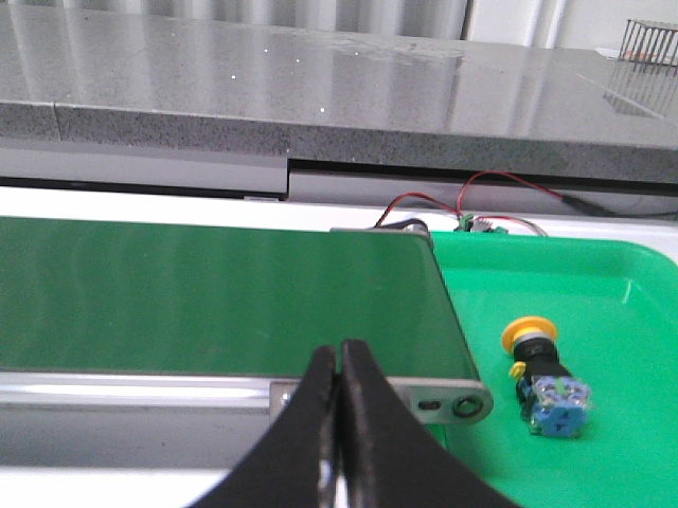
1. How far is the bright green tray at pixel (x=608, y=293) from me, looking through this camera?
~0.464 m
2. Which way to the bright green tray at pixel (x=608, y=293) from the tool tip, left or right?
right
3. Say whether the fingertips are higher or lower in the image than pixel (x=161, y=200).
lower
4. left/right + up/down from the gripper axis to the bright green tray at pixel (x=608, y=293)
0.235 m to the right and 0.135 m down
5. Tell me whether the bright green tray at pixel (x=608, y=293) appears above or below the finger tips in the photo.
above
